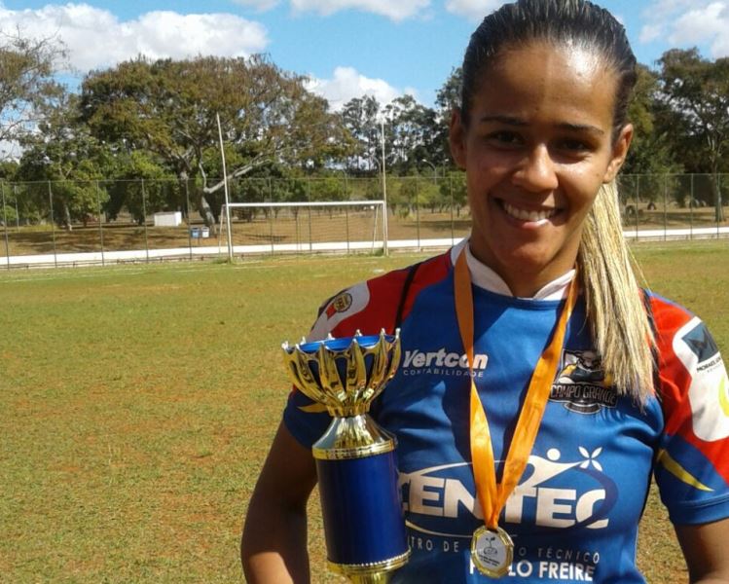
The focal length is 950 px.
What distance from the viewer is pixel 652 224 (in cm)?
4684

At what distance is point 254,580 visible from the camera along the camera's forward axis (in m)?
1.68

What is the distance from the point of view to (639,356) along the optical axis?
1.59 metres

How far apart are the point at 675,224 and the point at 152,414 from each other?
4365 centimetres

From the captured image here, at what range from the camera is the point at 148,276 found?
26.4m

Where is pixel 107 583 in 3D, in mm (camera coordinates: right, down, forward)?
(-1244, 1411, 4582)

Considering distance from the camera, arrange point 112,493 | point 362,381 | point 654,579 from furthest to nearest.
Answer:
point 112,493 → point 654,579 → point 362,381

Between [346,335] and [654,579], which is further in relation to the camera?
[654,579]

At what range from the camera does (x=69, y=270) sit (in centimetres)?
3262

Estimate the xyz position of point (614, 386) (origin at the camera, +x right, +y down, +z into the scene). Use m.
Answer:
(0.43, 0.16, 1.63)

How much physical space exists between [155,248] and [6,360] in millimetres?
29854

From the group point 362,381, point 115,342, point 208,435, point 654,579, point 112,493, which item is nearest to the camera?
point 362,381

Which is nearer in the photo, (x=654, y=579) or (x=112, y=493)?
(x=654, y=579)

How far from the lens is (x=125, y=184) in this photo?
138ft

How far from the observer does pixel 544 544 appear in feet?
5.24

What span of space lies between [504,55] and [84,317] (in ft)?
49.1

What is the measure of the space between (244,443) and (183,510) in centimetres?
144

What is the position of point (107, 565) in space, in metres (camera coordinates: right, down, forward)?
(-1.30, 1.39, 4.79)

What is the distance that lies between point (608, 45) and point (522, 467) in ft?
2.39

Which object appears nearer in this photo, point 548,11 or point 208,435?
point 548,11

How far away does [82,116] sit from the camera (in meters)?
49.7

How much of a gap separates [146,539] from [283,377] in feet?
14.8

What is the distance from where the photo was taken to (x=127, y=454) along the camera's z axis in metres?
6.81
